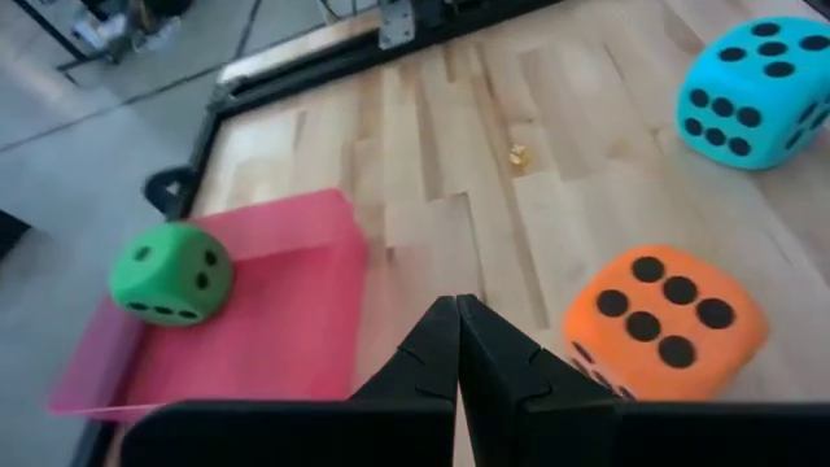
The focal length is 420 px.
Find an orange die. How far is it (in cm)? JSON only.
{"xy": [667, 330], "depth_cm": 21.4}
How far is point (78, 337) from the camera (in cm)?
184.9
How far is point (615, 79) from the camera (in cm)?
43.9
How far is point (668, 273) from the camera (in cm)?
23.0
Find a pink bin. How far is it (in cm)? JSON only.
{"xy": [272, 350], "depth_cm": 38.4}
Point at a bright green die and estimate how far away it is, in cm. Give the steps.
Location: (171, 280)
Edges: (126, 250), (223, 301)
Size in pixels = sqrt((223 - 126)**2 + (301 - 250)**2) = 110 px
Physical size ~ 10.2 cm
Depth = focal length * physical size / size in pixels = 420 * 10.2 / 110 = 38.9 cm
